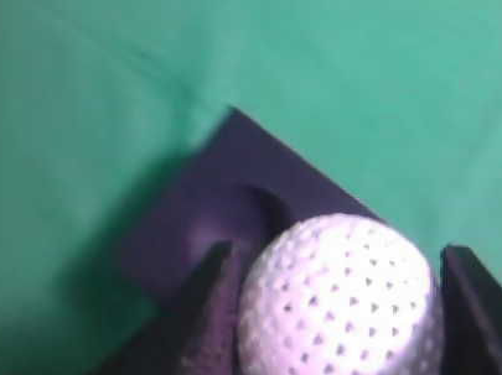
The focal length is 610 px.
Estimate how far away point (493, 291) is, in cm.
9.7
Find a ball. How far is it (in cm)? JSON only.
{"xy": [341, 317], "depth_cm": 9.5}
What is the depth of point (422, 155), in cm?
26.6
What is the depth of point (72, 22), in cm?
29.6
